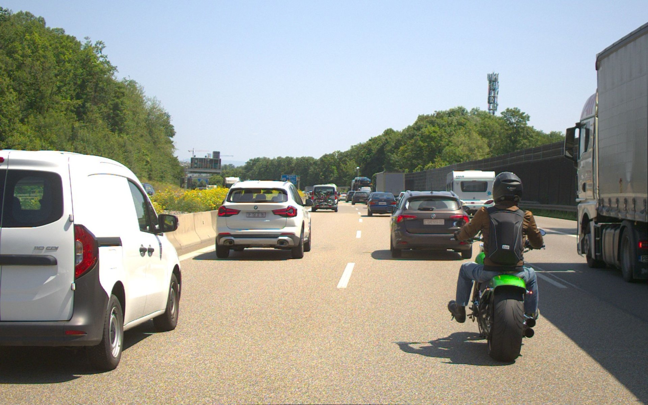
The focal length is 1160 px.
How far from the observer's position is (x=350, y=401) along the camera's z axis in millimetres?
8242

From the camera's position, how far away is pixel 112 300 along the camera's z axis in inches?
359

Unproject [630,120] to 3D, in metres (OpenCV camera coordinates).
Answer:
(5.19, -1.30, 19.43)

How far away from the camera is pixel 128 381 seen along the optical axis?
9.15 m

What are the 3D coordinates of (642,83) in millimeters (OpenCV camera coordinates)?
(5116, -1817, 18461)

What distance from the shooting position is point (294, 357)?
34.3 feet

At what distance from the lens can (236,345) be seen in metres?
11.2

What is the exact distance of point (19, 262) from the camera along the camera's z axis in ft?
26.3

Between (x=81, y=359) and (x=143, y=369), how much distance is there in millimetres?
1420

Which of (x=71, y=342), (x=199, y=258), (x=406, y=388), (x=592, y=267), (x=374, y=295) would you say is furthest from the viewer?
(x=199, y=258)

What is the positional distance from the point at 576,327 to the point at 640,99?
22.3ft

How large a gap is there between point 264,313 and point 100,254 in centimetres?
528

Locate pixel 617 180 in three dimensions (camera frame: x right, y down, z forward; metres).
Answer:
(5.24, -0.31, 20.52)

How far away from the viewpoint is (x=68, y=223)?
8388 millimetres

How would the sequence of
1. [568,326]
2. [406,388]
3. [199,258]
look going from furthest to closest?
[199,258], [568,326], [406,388]

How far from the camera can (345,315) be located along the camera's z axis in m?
14.0

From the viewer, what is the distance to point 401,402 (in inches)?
328

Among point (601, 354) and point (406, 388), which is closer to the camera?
point (406, 388)

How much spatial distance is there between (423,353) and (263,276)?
30.4 ft

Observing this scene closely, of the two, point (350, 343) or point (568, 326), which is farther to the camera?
point (568, 326)

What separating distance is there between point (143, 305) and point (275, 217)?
43.0 feet

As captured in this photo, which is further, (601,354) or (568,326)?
(568,326)

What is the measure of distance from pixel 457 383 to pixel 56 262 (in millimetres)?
3248
